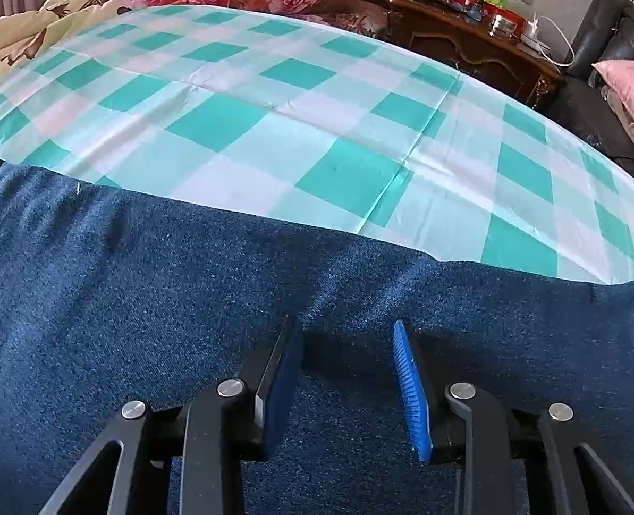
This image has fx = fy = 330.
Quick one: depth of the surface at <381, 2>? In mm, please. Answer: around 954 millimetres
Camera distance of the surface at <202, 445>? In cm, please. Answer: around 5.7 centimetres
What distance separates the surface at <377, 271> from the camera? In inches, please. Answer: around 5.5 inches
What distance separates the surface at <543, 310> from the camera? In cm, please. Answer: around 13.2 centimetres
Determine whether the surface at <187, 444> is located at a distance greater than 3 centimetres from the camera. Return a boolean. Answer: true
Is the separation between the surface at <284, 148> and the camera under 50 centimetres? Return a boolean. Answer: true
